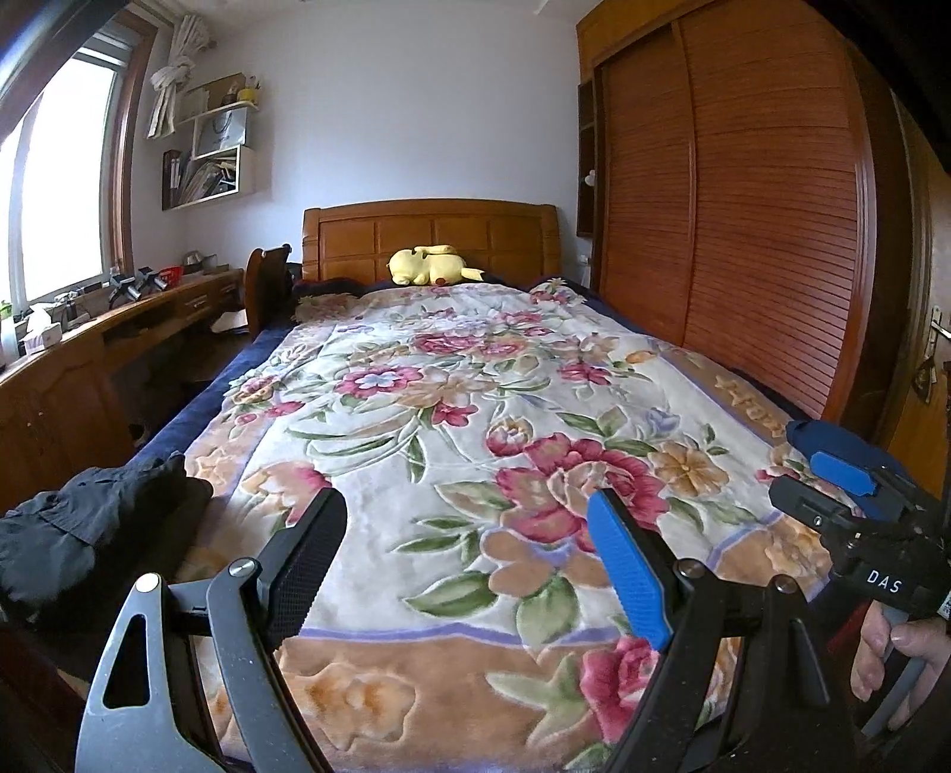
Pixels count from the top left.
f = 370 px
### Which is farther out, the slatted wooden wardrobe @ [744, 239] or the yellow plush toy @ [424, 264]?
the yellow plush toy

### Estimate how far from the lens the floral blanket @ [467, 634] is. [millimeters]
about 293 mm

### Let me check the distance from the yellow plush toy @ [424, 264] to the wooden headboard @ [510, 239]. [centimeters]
about 53.2 cm

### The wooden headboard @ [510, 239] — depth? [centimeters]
about 187.4 cm

